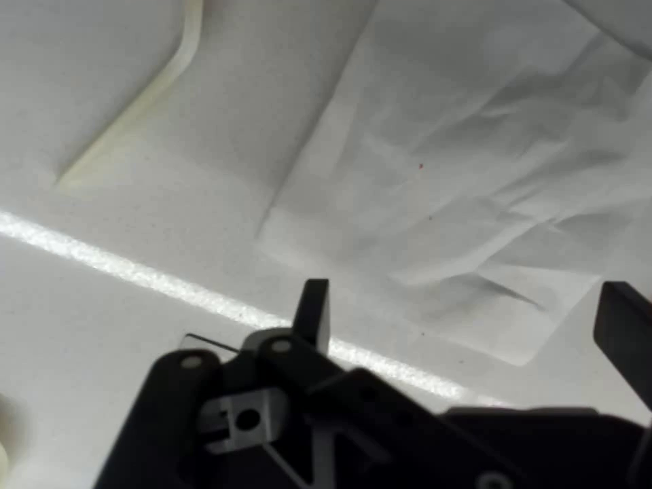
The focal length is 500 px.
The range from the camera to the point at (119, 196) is 0.18 m.
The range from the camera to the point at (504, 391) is 0.21 m.
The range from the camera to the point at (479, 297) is 0.19 m.
